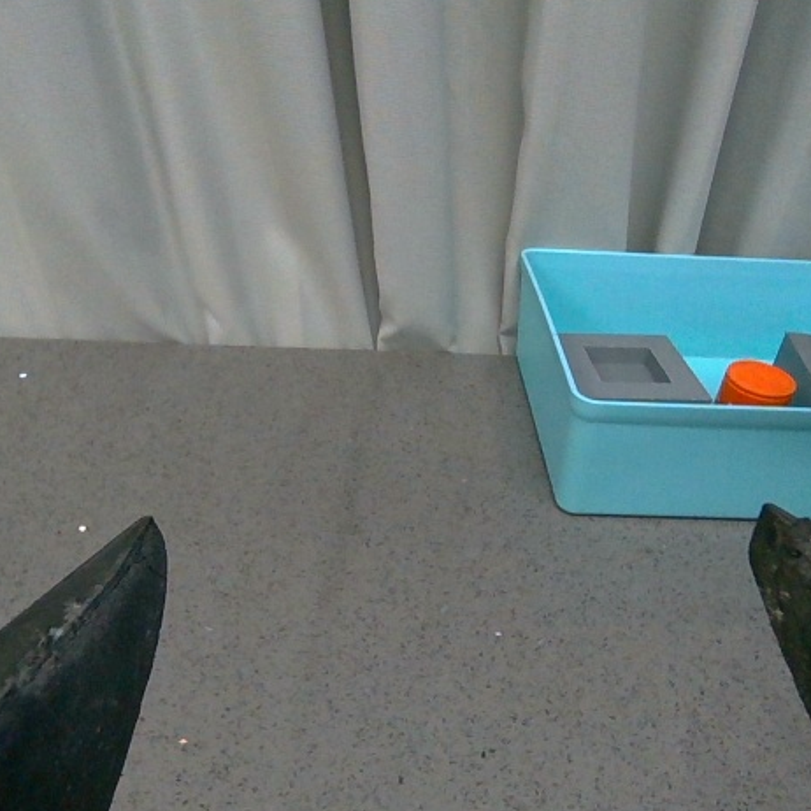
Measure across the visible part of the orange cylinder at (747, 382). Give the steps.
Physical size ≈ 4.9 cm
Edges: (722, 382), (794, 382)
Size in pixels = 794 − 722 = 72 px
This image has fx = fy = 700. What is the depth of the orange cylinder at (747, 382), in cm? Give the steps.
Depth = focal length × physical size ÷ size in pixels = 700 × 4.9 ÷ 72 = 47.6 cm
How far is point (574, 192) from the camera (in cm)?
58.5
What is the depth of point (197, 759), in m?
0.339
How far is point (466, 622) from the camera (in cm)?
41.3
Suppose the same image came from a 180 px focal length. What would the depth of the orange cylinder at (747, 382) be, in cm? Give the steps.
Depth = focal length × physical size ÷ size in pixels = 180 × 4.9 ÷ 72 = 12.3 cm
